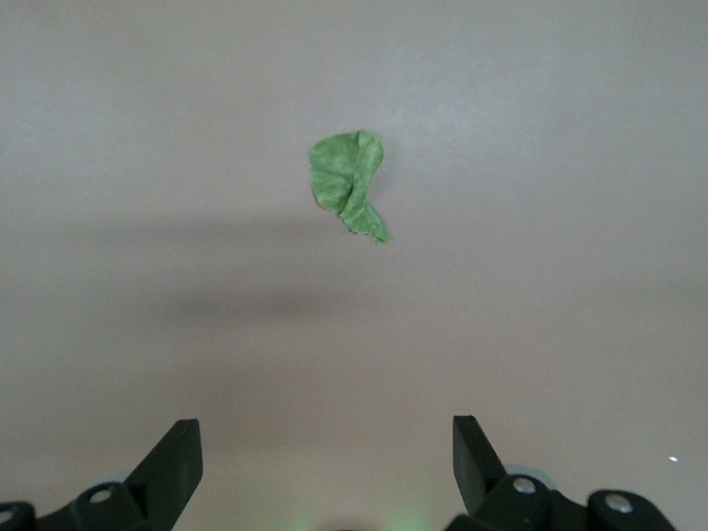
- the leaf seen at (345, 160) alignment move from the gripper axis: 1 millimetre to the right, 145 millimetres up
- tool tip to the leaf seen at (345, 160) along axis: 367 millimetres
